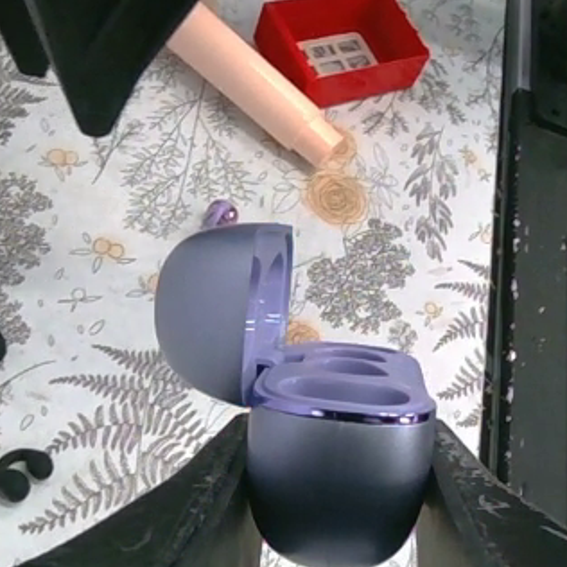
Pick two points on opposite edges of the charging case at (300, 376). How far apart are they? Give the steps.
Actual span ≈ 5.5 cm
Edge pixels: (219, 229), (396, 551)
Apparent span = √((396 − 219)² + (551 − 229)²) = 367 px
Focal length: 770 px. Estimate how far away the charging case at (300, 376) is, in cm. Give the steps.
Distance = focal length × actual span / apparent span = 770 × 5.5 / 367 = 11.5 cm
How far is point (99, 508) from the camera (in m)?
0.36
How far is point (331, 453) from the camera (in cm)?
10.3
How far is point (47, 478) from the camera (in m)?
0.36
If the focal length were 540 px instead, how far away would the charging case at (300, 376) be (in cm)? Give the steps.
Distance = focal length × actual span / apparent span = 540 × 5.5 / 367 = 8.1 cm
